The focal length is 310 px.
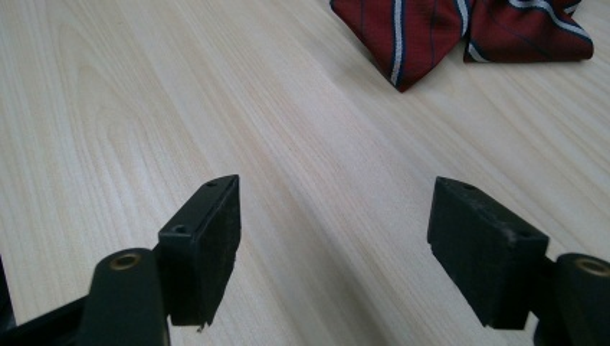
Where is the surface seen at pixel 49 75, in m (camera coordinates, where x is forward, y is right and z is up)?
(0.189, -0.155, 0.060)

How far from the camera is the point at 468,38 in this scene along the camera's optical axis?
17.1cm

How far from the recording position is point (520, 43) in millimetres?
167

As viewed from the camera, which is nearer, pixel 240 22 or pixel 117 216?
pixel 117 216

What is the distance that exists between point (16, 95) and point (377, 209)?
21.8cm

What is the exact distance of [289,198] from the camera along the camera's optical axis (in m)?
0.15

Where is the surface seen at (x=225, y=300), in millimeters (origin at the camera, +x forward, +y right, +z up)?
(137, -35, -56)

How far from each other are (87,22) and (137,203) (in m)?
0.14

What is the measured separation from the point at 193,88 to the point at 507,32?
0.574 feet

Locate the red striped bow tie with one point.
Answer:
[461, 28]

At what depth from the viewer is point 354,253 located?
0.14m

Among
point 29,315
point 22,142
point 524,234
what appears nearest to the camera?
point 524,234

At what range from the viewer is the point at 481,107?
166mm

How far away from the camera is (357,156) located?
15.9 cm

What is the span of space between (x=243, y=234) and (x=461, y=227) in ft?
0.32

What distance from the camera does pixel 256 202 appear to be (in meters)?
0.15

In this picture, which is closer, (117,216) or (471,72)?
(117,216)

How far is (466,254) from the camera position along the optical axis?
0.08 meters
